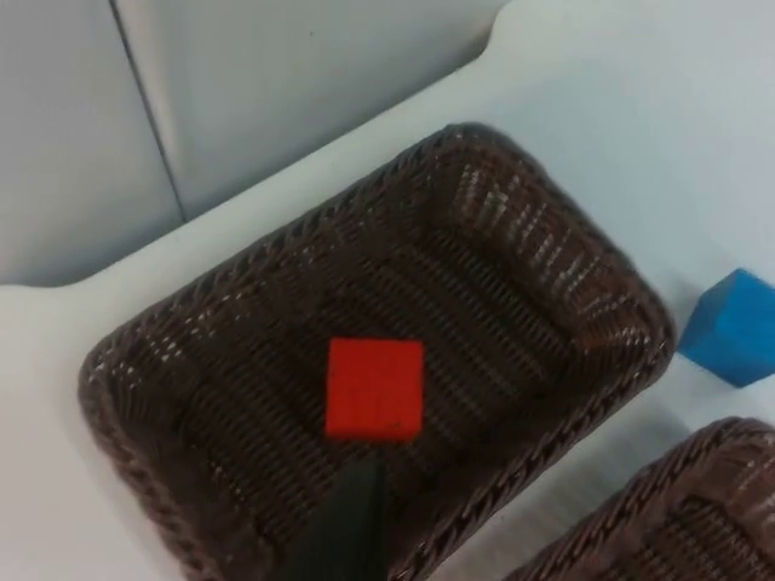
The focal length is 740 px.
the red cube seen at column 375, row 374 breadth	1.9 inches
measured distance the red cube seen at column 375, row 374 to the blue cube seen at column 728, row 338	8.5 inches
measured depth of the blue cube seen at column 728, row 338	17.5 inches
